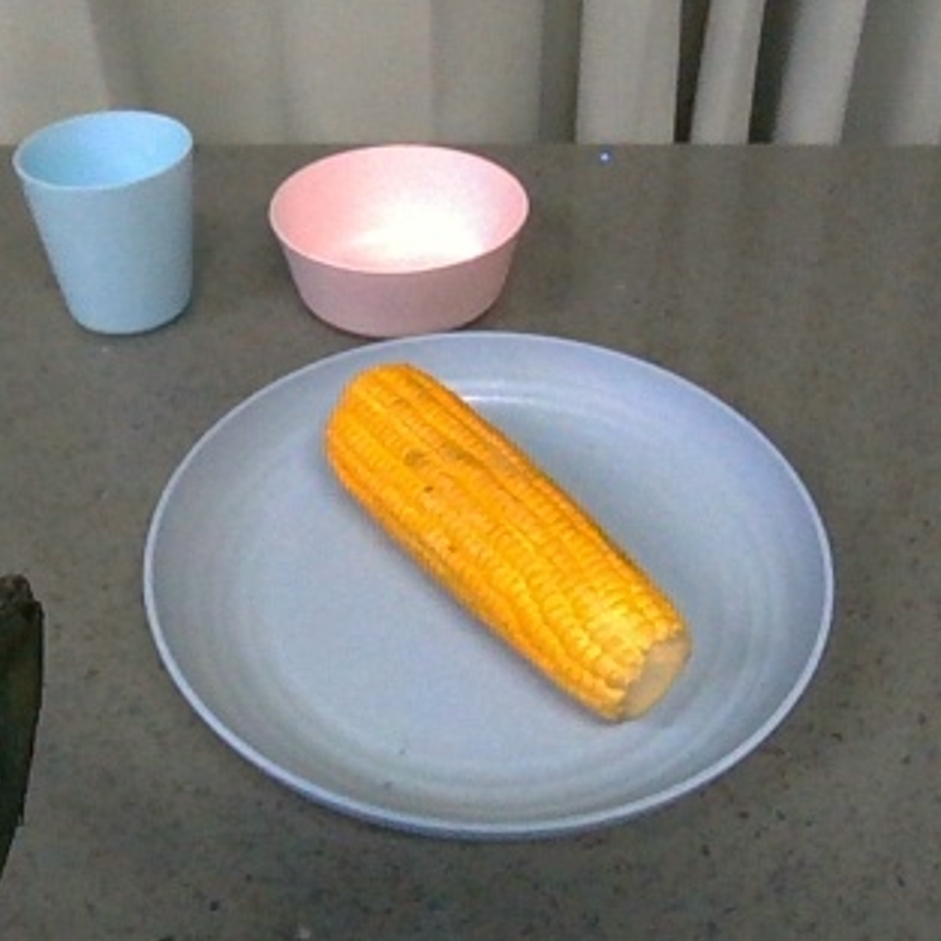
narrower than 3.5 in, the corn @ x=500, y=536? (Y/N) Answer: Y
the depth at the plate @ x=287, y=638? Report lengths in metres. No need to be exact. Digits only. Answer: 0.39
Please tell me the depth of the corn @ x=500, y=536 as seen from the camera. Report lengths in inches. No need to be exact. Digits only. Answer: 15
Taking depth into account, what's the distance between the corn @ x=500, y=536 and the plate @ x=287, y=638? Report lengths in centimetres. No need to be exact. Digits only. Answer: 8
